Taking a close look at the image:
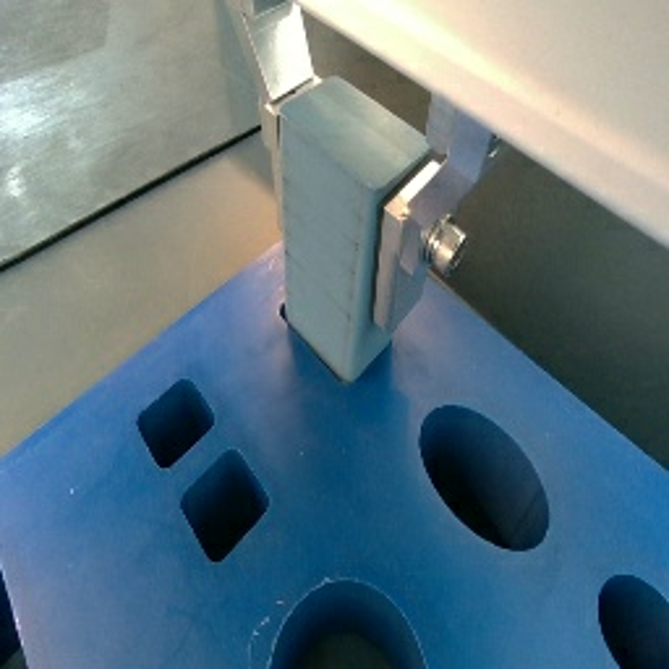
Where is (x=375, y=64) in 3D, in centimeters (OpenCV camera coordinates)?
(3.1, -12.9, 25.7)

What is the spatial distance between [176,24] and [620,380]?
0.351 meters

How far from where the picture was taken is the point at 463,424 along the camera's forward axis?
150mm

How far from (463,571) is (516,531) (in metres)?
0.042

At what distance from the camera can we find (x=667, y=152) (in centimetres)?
6.0

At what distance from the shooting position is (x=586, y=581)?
0.382ft

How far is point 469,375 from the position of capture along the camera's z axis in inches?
6.02

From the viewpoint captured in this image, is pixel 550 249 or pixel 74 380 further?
pixel 74 380

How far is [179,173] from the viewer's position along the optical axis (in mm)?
322

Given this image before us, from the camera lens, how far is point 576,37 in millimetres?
64

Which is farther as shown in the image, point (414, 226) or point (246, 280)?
point (246, 280)

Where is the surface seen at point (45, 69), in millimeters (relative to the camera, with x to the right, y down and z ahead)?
(-196, -139, 282)

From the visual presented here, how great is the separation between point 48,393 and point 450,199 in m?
0.224

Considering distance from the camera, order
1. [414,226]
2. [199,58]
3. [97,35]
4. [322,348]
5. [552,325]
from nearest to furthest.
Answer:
1. [414,226]
2. [322,348]
3. [552,325]
4. [97,35]
5. [199,58]

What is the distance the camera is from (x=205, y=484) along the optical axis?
13.7 cm

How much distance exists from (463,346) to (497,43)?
0.101 m

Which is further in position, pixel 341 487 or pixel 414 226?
pixel 341 487

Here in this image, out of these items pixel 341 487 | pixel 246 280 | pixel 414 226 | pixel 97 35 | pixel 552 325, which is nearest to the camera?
pixel 414 226

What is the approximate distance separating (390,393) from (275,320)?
53mm

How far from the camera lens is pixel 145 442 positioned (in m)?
0.146

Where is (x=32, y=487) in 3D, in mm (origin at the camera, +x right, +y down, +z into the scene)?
(-99, 39, 135)

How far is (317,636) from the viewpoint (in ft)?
0.415

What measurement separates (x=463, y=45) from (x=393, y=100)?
189 mm
